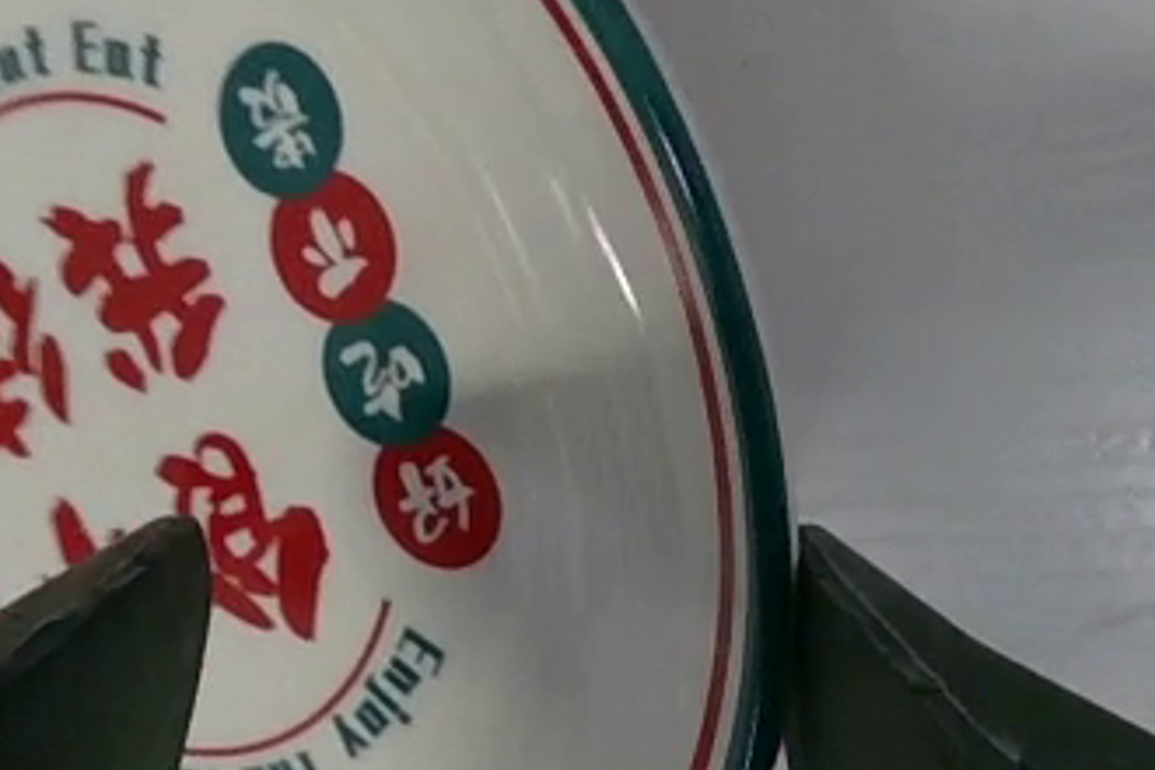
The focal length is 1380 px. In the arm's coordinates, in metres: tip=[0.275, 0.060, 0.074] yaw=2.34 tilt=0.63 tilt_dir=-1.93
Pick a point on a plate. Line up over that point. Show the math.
Plate: pixel (103, 117)
Spot straight below the gripper: (531, 494)
Error right in the picture ≈ -0.062 m
Error up in the picture ≈ 0.042 m
Picture right, in the arm's axes = (cos(yaw), sin(yaw)) = (cos(2.34), sin(2.34)) = (-0.696, 0.718)
Picture up, in the arm's axes = (-sin(yaw), cos(yaw)) = (-0.718, -0.696)
Move = error right × picture right + error up × picture up = -0.062 × (-0.696, 0.718) + 0.042 × (-0.718, -0.696) = (0.013, -0.074) m
Goal = tip + move = (0.275, 0.060) + (0.013, -0.074) = (0.288, -0.014) m
Distance to move = √(0.013² + (-0.074)²) = 0.075 m
Lined up before moving (within 0.02 m)? 0.075 ≥ 0.02, so no
